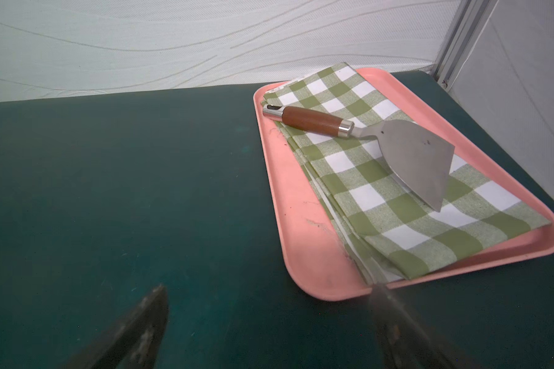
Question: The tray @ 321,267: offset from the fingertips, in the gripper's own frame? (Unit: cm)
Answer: right 4.5 / down 4.6 / forward 5.9

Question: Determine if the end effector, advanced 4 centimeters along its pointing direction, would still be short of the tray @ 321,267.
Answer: yes

